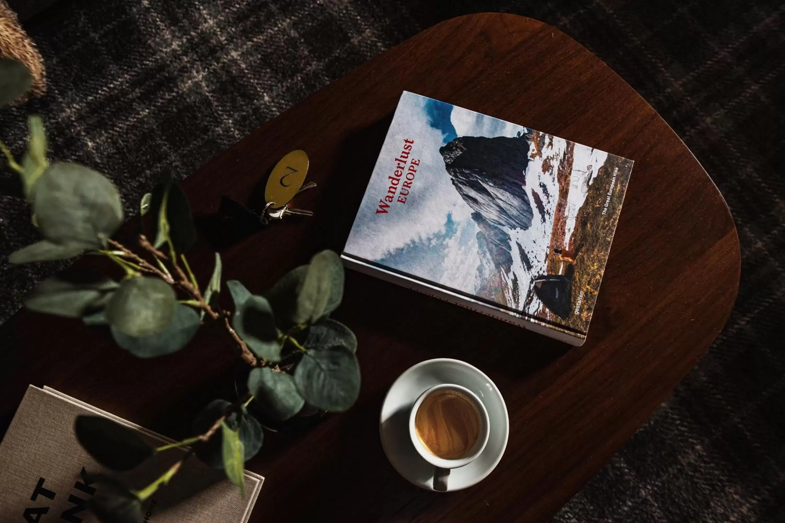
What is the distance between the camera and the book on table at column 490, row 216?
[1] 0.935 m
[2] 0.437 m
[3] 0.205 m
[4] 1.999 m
1
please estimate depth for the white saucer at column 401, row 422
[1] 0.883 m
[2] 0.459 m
1
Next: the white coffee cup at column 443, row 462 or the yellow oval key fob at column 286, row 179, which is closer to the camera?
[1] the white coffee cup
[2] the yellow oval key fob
1
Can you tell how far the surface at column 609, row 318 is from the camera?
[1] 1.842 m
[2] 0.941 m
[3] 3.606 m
2
